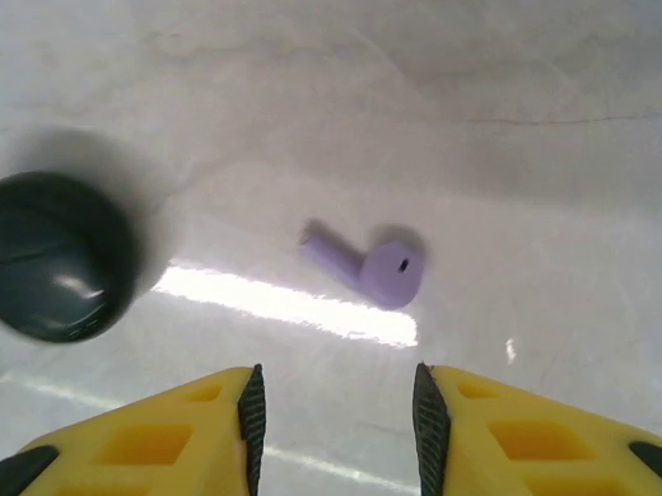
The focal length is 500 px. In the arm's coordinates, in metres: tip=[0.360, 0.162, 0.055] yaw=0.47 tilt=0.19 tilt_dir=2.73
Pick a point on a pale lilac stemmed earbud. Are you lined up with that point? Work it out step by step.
Pale lilac stemmed earbud: pixel (369, 268)
Where the gripper would land: (357, 281)
Gap right in the image ≈ 0.003 m
Gap up in the image ≈ 0.004 m
Image right, in the arm's axes = (cos(yaw), sin(yaw)) = (cos(0.47), sin(0.47)) = (0.892, 0.453)
Image up, in the arm's axes = (-sin(yaw), cos(yaw)) = (-0.453, 0.892)
Move = gap right × image right + gap up × image up = 0.003 × (0.892, 0.453) + 0.004 × (-0.453, 0.892) = (0.001, 0.005) m
New position = tip + move = (0.360, 0.162) + (0.001, 0.005) = (0.361, 0.167) m
Length of the move = √(0.001² + 0.005²) = 0.005 m
Lined up (within 0.02 m)? 0.005 < 0.02, so yes
